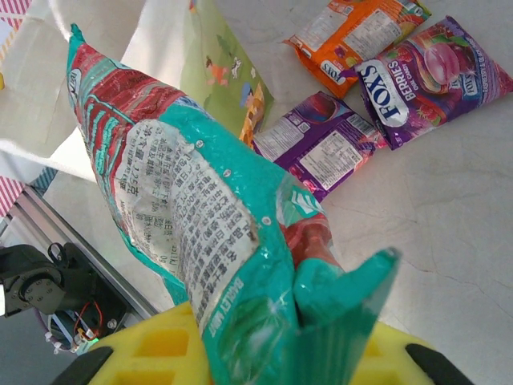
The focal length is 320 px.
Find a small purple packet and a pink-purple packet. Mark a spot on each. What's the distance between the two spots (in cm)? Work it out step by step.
Small purple packet: at (321, 140), depth ≈ 38.3 cm
Pink-purple packet: at (435, 76), depth ≈ 36.1 cm
Difference across the image ≈ 14.6 cm
Depth difference = 38.3 - 36.1 = 2.2 cm
Distance = √(difference across the image² + depth difference²) = √(14.6² + 2.2²) = 14.8 cm
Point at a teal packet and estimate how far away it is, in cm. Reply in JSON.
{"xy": [234, 234], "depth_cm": 6.0}
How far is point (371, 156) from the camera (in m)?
0.40
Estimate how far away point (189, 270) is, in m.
0.07
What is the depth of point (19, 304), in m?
0.40
